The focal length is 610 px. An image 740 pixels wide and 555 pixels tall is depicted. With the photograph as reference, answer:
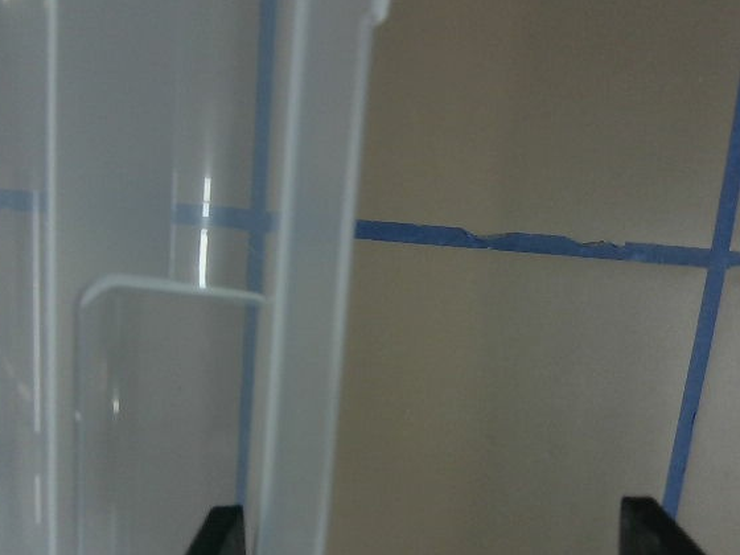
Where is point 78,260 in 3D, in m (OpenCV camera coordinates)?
(-0.146, -0.008, 0.312)

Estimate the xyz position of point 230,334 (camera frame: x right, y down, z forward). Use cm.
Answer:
(-7.2, 3.0, 32.1)

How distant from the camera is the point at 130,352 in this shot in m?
0.321

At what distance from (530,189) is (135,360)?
22.2 cm

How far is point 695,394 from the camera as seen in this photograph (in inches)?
13.18

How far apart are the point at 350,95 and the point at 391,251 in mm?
79

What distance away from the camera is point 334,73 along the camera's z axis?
299mm

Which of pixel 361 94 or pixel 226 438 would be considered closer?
pixel 361 94

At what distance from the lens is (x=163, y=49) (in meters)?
0.295

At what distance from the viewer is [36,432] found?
32.7 centimetres

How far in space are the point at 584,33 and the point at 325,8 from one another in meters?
0.126

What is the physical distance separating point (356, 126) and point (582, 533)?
0.261 metres

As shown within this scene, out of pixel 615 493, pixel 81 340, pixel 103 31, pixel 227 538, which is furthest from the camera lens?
pixel 615 493

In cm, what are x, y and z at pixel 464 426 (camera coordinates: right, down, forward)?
(5.2, 8.2, 33.4)

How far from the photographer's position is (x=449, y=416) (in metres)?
0.333

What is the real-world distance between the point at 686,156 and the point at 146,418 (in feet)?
1.024

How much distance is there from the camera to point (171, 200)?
1.010 feet

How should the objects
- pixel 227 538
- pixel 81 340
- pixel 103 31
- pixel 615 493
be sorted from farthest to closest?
pixel 615 493 → pixel 81 340 → pixel 103 31 → pixel 227 538

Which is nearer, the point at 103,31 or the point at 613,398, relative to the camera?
the point at 103,31

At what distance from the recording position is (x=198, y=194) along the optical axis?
1.010ft

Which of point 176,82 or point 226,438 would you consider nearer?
point 176,82

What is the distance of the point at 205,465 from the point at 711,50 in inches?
13.28

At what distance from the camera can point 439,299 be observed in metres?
0.321
